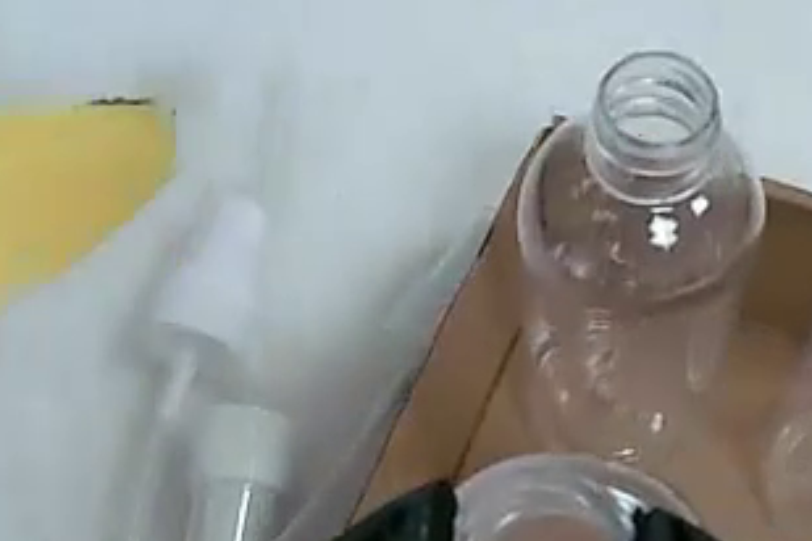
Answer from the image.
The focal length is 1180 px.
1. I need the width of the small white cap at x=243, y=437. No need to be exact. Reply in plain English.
That'd be about 2 centimeters.
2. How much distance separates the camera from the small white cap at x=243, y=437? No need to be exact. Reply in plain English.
The small white cap at x=243, y=437 sits about 28 centimeters away.
